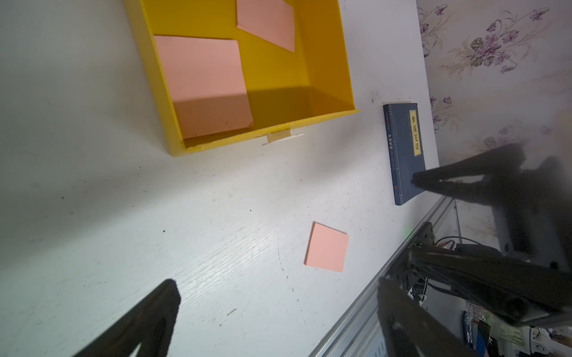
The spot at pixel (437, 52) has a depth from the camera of 55.6 cm.
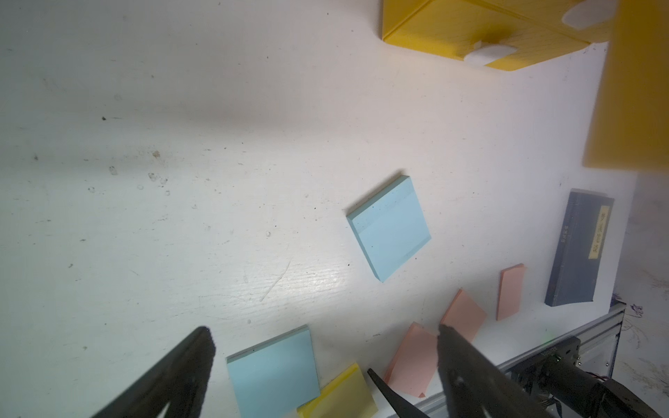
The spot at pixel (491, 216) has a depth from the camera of 31.8 cm.
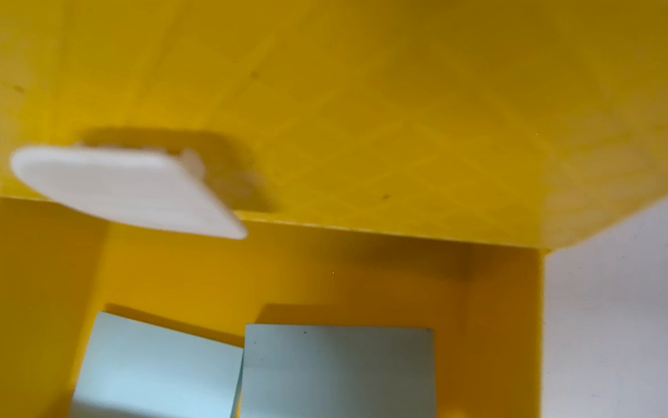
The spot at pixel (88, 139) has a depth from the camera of 6.9 cm.
